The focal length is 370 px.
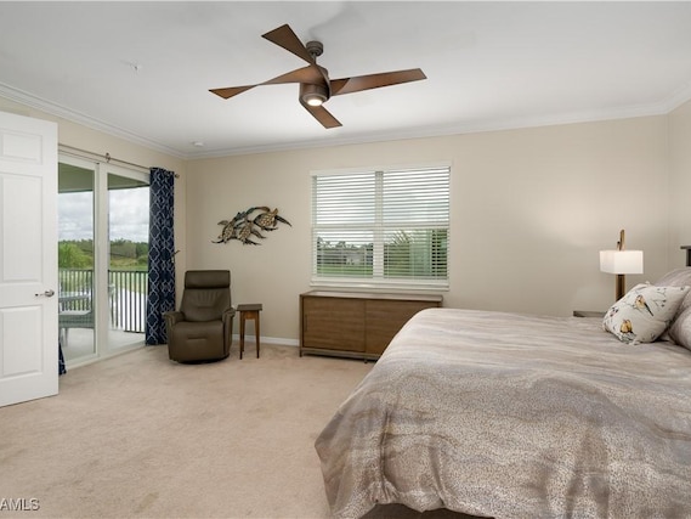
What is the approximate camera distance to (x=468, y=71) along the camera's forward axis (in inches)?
115

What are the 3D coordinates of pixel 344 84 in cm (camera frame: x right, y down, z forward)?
(-1, -112, 236)

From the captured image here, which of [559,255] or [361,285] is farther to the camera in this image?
[361,285]

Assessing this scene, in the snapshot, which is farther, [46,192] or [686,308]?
[46,192]

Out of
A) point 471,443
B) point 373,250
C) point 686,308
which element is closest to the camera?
point 471,443

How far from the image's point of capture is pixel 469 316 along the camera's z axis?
8.83ft

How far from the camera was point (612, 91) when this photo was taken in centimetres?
330

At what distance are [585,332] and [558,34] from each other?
193 cm

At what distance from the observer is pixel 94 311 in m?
4.20

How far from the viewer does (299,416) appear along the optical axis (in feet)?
9.24

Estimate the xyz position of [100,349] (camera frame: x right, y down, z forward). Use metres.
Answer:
(-2.85, 1.04, 4.25)

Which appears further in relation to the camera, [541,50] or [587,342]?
[541,50]

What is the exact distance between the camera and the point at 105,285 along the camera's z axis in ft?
14.0

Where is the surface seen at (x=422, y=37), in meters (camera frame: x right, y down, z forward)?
(0.51, -1.48, 2.45)

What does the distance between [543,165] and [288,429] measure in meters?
3.63

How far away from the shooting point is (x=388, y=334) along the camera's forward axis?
4159 mm

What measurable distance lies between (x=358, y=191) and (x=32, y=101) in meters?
3.42

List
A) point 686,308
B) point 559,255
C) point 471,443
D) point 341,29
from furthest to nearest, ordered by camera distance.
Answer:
point 559,255 → point 341,29 → point 686,308 → point 471,443

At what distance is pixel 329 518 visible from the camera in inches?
68.3

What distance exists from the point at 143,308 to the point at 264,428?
10.4 feet

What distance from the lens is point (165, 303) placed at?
491cm

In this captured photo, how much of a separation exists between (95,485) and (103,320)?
9.10ft

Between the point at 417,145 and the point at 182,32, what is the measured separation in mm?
2802
